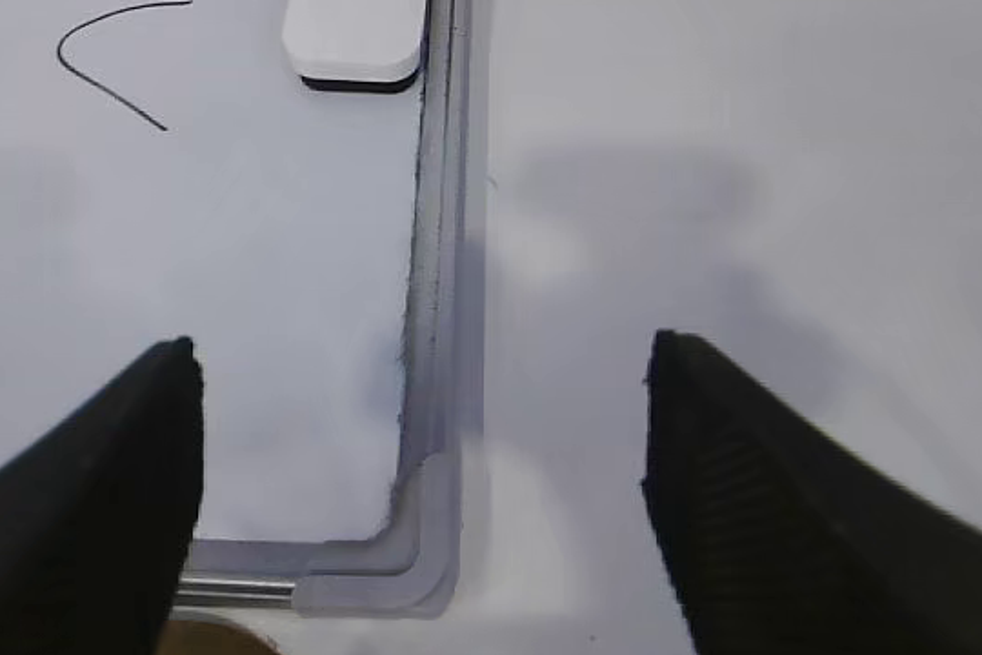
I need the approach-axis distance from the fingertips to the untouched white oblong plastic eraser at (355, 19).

12 inches

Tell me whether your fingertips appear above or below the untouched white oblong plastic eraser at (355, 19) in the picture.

below

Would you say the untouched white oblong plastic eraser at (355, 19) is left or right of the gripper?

left

